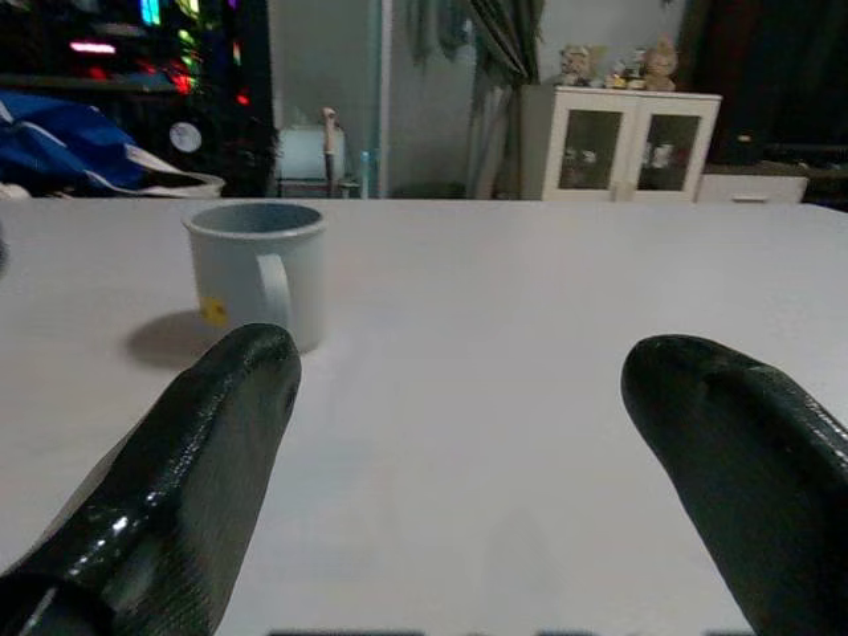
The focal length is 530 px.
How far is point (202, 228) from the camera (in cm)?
28.3
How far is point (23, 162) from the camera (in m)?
0.741
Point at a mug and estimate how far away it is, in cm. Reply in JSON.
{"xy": [257, 252], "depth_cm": 27.8}
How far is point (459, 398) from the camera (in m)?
0.288
